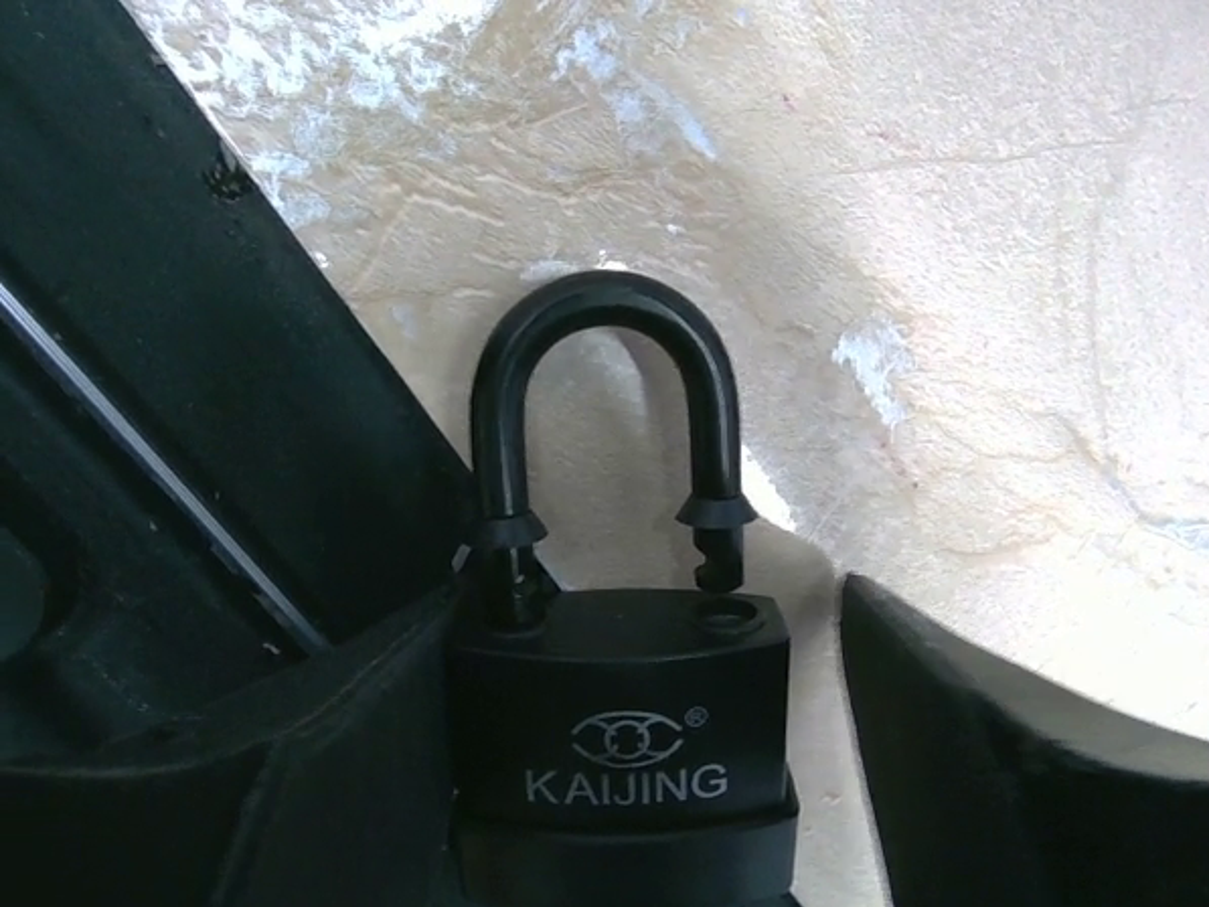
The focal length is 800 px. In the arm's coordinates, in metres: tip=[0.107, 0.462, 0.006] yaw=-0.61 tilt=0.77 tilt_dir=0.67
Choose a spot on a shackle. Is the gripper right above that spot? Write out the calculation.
Shackle: pixel (596, 298)
Where the gripper would land: (656, 594)
Gap right in the picture ≈ -0.014 m
Gap up in the picture ≈ 0.051 m
Picture right, in the arm's axes = (cos(yaw), sin(yaw)) = (cos(-0.61), sin(-0.61)) = (0.820, -0.573)
Picture up, in the arm's axes = (-sin(yaw), cos(yaw)) = (0.573, 0.820)
Move = gap right * picture right + gap up * picture up = -0.014 * (0.820, -0.573) + 0.051 * (0.573, 0.820) = (0.018, 0.050) m
New position = tip + move = (0.107, 0.462) + (0.018, 0.050) = (0.125, 0.512) m
Length of the move = sqrt(0.018^2 + 0.050^2) = 0.053 m
Lined up (within 0.02 m)? 0.053 >= 0.02, so no
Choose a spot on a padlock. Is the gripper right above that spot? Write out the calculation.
Padlock: pixel (628, 794)
Where the gripper would land: (656, 594)
Gap right in the picture ≈ -0.013 m
Gap up in the picture ≈ -0.019 m
Picture right, in the arm's axes = (cos(yaw), sin(yaw)) = (cos(-0.61), sin(-0.61)) = (0.820, -0.573)
Picture up, in the arm's axes = (-sin(yaw), cos(yaw)) = (0.573, 0.820)
Move = gap right * picture right + gap up * picture up = -0.013 * (0.820, -0.573) + (-0.019) * (0.573, 0.820) = (-0.022, -0.008) m
New position = tip + move = (0.107, 0.462) + (-0.022, -0.008) = (0.085, 0.454) m
Length of the move = sqrt((-0.022)^2 + (-0.008)^2) = 0.023 m
Lined up (within 0.02 m)? 0.023 >= 0.02, so no
